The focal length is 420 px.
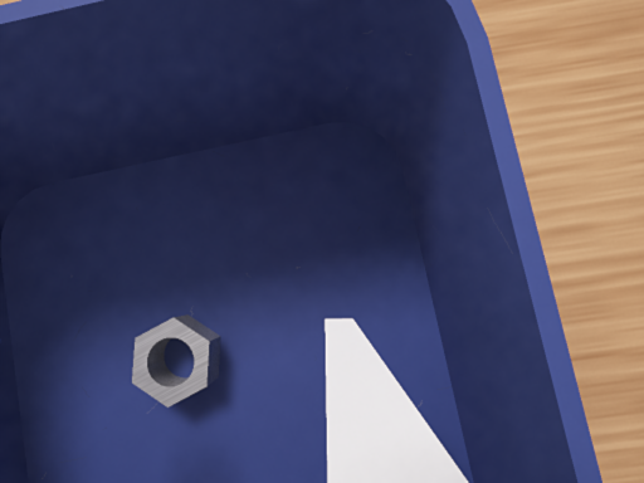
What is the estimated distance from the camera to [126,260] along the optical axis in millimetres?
161

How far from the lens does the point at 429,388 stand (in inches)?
5.94

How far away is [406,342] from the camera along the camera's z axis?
0.15m

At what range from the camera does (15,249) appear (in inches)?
6.45

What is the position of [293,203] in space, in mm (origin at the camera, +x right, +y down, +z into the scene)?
(-11, -14, 160)

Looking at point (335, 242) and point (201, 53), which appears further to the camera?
point (335, 242)

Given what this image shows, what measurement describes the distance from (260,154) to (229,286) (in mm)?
51

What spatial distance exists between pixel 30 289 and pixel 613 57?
23.9 cm

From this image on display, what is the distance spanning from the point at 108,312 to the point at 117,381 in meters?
0.03

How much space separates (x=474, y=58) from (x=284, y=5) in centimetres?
4.3

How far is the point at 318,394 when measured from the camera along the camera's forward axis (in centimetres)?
15.3

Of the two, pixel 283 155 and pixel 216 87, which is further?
pixel 283 155

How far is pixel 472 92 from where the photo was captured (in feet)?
0.25

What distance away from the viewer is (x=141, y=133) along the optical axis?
13.9cm

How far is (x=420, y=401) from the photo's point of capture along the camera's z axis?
151mm

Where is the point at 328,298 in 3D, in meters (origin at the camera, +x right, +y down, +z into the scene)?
(0.003, 0.021, 0.156)
